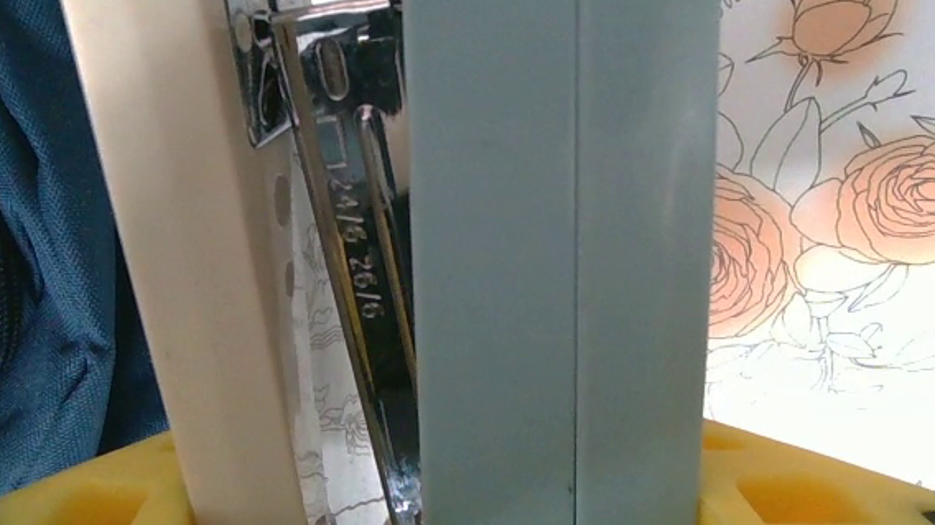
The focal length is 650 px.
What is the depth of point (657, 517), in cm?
6.4
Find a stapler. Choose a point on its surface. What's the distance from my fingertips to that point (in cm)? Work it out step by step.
Where the fingertips would meet: at (452, 443), depth ≈ 9.3 cm
Stapler: at (555, 218), depth ≈ 5.9 cm
Forward = object depth - fingertip depth = 5.9 - 9.3 = -3.4 cm
Right of the fingertips ≈ 0.9 cm
Down from the fingertips ≈ -3.4 cm
Total distance = sqrt(forward^2 + right^2 + down^2) = sqrt((-3.4)^2 + 0.9^2 + (-3.4)^2) = 4.9 cm
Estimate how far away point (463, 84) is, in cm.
5.7
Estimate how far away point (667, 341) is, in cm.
6.1
